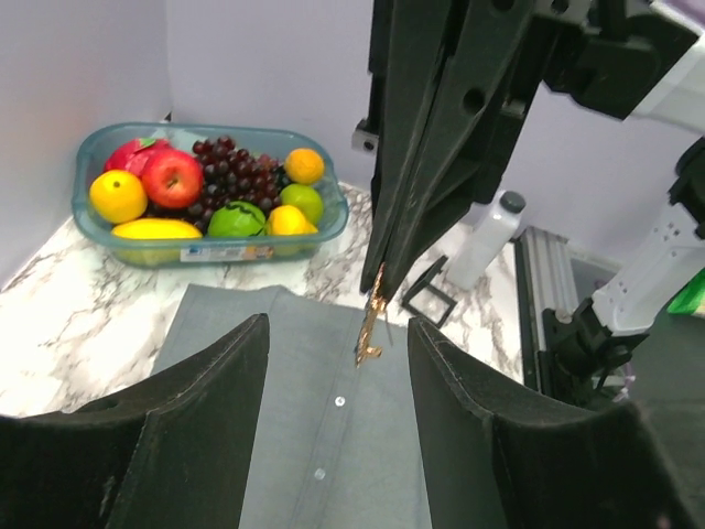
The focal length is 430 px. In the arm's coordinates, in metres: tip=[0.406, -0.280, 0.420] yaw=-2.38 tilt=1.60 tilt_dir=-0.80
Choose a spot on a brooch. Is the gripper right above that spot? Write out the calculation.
Brooch: at (372, 320)
Spot straight below the gripper: below the picture
Offset right in the picture ≈ 0.015 m
Offset up in the picture ≈ 0.009 m
Picture right, in the arm's axes = (cos(yaw), sin(yaw)) = (cos(-2.38), sin(-2.38)) = (-0.724, -0.690)
Picture up, in the arm's axes = (-sin(yaw), cos(yaw)) = (0.690, -0.724)
Move = offset right * picture right + offset up * picture up = 0.015 * (-0.724, -0.690) + 0.009 * (0.690, -0.724) = (-0.005, -0.017) m
Goal = tip + move = (0.406, -0.280) + (-0.005, -0.017) = (0.401, -0.297) m
Length of the move = sqrt((-0.005)^2 + (-0.017)^2) = 0.018 m
Lined up (within 0.02 m)? 0.018 < 0.02, so yes
